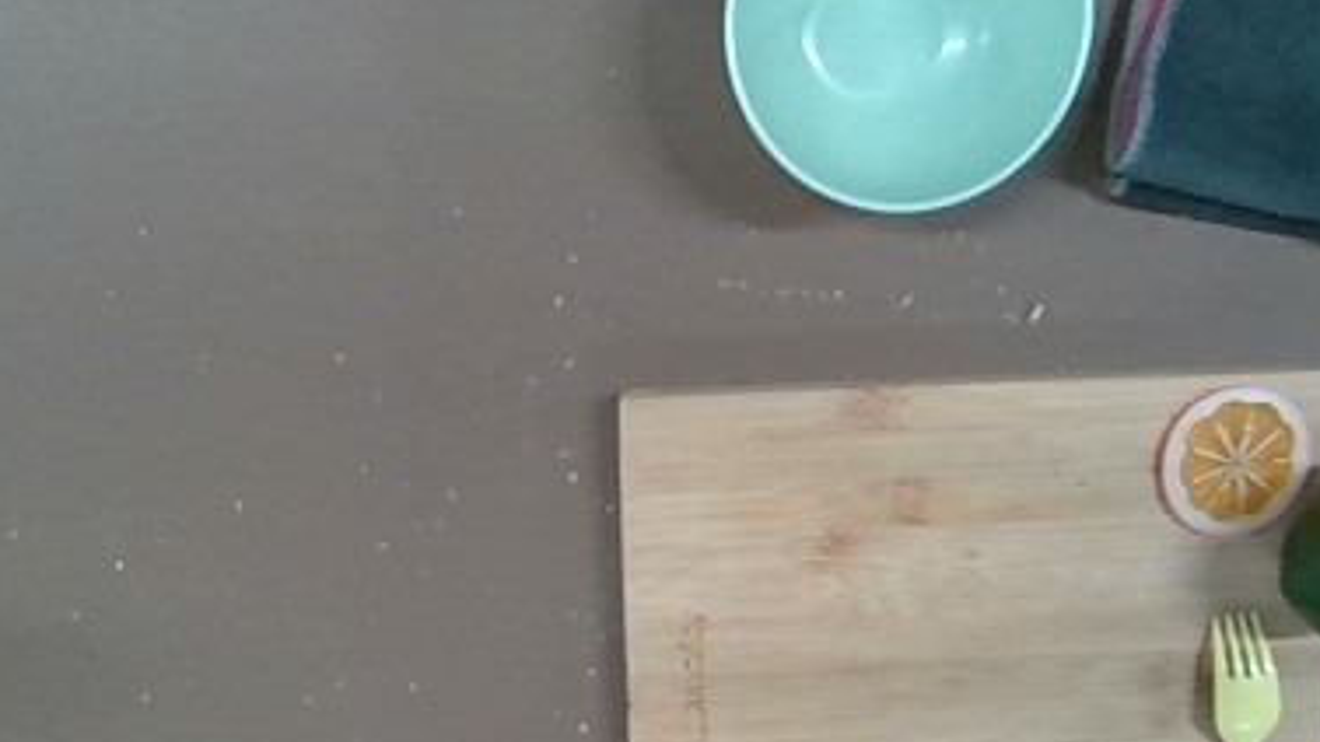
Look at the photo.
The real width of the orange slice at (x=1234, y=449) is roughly 0.059 m.
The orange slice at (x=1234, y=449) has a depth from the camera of 0.509 m.
